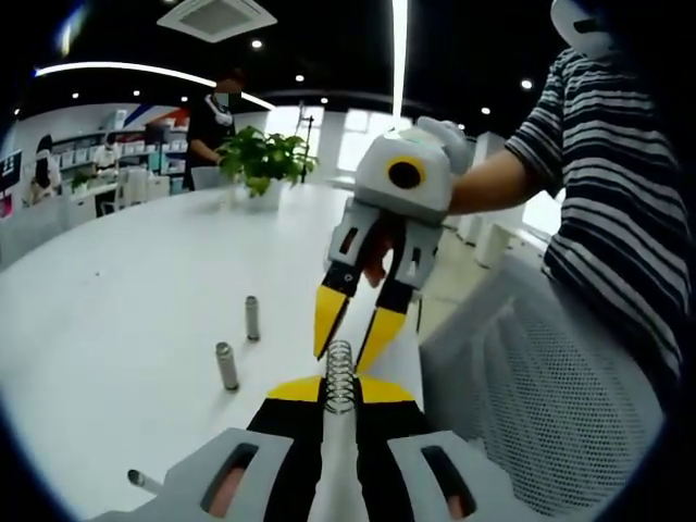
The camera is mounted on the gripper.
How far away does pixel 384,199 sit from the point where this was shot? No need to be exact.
0.2 meters
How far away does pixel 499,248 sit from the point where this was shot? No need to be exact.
2.9 meters
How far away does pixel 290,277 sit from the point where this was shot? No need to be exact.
0.4 meters
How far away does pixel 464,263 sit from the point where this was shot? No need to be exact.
3.2 meters
